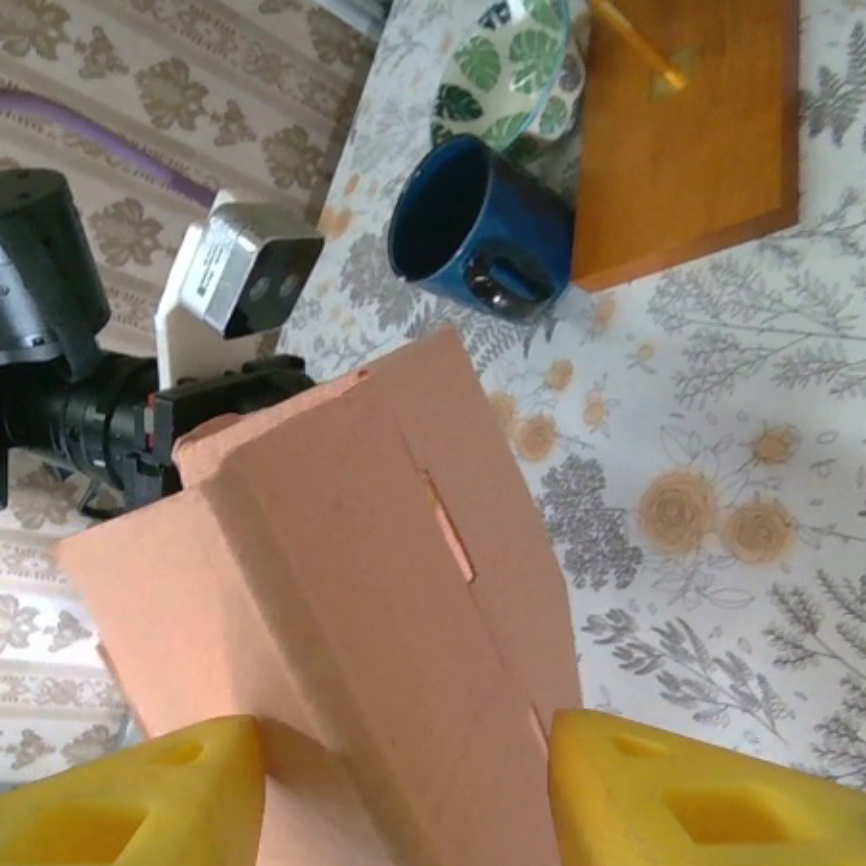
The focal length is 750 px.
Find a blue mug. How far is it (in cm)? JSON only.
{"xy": [484, 229], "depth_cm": 39.6}
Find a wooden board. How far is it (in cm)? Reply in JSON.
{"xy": [690, 116], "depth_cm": 38.3}
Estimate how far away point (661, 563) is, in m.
0.36
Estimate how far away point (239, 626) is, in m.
0.09
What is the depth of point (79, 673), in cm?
82.8
